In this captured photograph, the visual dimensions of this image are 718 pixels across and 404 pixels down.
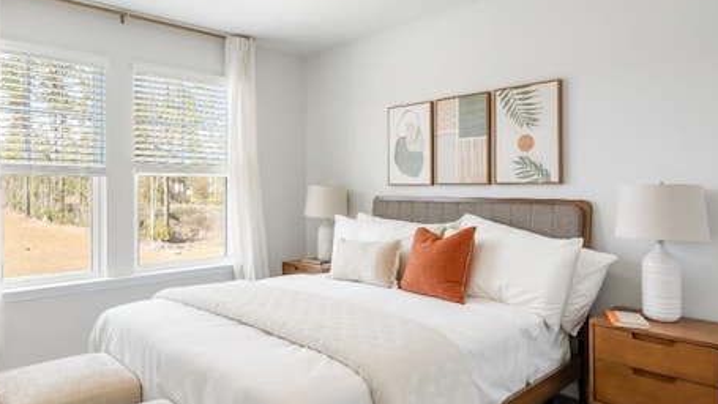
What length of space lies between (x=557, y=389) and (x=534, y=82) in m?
1.81

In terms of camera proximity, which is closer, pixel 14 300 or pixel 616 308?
pixel 616 308

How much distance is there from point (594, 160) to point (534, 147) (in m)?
0.37

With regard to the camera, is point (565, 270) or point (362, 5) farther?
point (362, 5)

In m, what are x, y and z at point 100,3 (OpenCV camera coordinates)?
(-1.83, -1.40, 3.42)

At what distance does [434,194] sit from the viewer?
12.3 ft

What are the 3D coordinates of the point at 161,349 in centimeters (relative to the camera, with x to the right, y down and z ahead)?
(-81, 61, 205)

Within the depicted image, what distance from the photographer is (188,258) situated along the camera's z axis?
13.4 feet

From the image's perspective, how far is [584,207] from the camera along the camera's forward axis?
114 inches

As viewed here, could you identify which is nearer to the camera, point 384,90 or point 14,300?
point 14,300

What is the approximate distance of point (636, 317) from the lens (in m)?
2.46

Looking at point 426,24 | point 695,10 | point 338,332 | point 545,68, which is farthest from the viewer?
point 426,24

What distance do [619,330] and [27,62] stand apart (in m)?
3.88

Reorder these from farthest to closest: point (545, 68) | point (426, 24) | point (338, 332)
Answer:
1. point (426, 24)
2. point (545, 68)
3. point (338, 332)

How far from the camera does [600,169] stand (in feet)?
9.36

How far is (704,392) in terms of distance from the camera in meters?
2.15

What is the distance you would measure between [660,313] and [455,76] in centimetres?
199

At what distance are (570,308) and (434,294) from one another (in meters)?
0.72

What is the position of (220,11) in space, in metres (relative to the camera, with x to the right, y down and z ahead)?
(-1.03, -1.41, 3.58)

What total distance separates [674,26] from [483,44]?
1151mm

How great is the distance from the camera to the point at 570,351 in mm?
2787

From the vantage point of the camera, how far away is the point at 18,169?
3.21 metres

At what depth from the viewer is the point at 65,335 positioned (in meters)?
3.39
